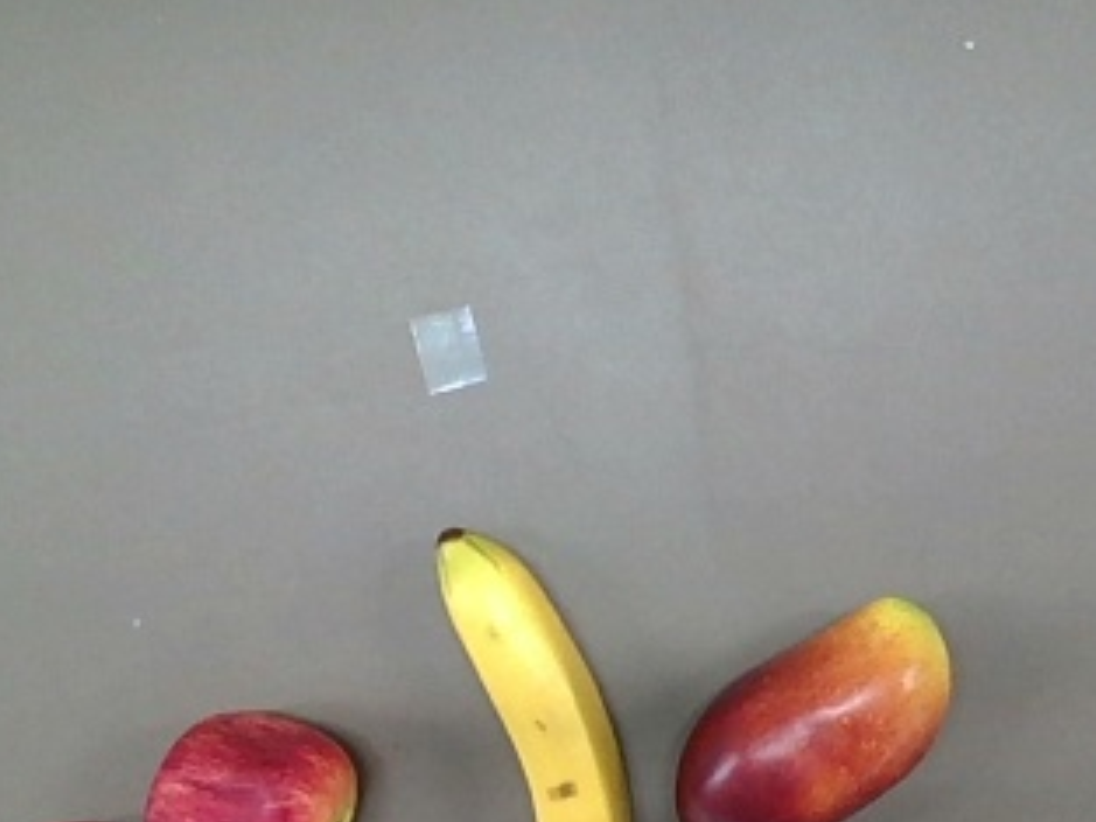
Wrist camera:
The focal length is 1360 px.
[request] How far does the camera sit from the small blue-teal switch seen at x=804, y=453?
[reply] no small blue-teal switch visible
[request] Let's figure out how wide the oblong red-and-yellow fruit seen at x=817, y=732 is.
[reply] approx. 63 mm
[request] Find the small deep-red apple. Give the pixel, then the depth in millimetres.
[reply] x=253, y=802, 489 mm
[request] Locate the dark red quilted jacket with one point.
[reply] not in this picture
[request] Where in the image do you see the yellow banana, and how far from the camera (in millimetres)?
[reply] x=551, y=785, 512 mm
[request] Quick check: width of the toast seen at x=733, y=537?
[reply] no toast in this image
